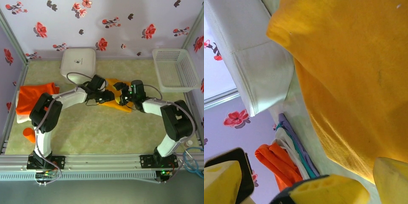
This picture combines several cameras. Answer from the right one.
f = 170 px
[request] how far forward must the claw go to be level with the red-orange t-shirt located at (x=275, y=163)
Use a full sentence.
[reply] Moving straight along its axis, the tool tip reaches the level of the red-orange t-shirt located at (x=275, y=163) after 24.7 cm.
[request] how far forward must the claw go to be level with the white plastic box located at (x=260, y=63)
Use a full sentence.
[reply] Moving straight along its axis, the tool tip reaches the level of the white plastic box located at (x=260, y=63) after 17.1 cm.
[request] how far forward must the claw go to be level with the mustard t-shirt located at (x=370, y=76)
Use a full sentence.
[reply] Moving straight along its axis, the tool tip reaches the level of the mustard t-shirt located at (x=370, y=76) after 4.2 cm.
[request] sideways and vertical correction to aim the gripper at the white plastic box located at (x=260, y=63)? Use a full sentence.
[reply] Aiming the tool tip at the white plastic box located at (x=260, y=63) without moving forward requires 6.5 cm to the left and 2.2 cm up.
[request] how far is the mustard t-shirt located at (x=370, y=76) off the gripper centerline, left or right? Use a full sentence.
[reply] Lining my fingers up with the mustard t-shirt located at (x=370, y=76) takes a sideways move of 4.4 cm to the right.
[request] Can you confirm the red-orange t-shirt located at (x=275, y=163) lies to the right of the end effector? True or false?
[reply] false
